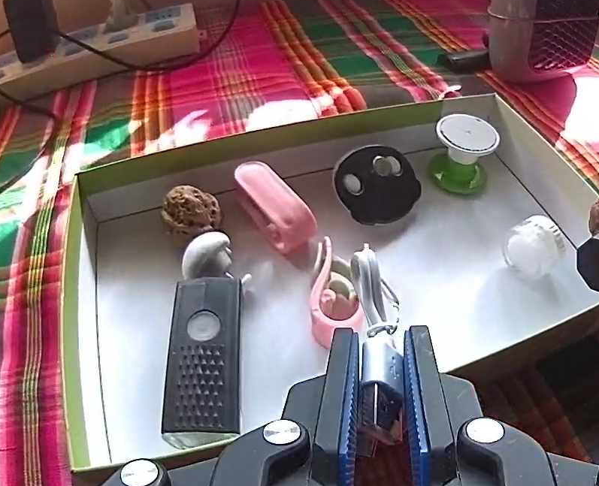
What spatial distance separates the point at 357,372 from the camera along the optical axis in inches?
4.13

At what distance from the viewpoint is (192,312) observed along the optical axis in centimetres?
17.3

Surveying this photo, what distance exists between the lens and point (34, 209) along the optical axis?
0.251 m

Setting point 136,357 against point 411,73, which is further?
point 411,73

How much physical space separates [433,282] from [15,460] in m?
0.204

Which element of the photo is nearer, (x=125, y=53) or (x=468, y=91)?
(x=468, y=91)

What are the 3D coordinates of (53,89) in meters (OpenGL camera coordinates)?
(-0.222, 0.130, -0.352)

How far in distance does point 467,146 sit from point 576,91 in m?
0.203

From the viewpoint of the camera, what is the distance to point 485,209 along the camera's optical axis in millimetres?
233

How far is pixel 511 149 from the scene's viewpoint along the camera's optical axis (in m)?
0.246

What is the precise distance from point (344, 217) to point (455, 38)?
274mm

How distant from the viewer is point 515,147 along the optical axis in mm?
243

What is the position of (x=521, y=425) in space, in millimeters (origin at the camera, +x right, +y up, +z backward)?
(83, -73, -156)

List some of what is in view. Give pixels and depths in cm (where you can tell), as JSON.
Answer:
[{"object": "tray", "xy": [77, 312], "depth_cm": 17.4}, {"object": "cable plug", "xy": [382, 399]}]

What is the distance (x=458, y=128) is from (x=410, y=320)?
10.8 centimetres

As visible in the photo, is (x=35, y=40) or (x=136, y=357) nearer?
(x=136, y=357)

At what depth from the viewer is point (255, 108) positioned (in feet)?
0.997

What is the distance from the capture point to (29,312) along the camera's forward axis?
0.666 ft
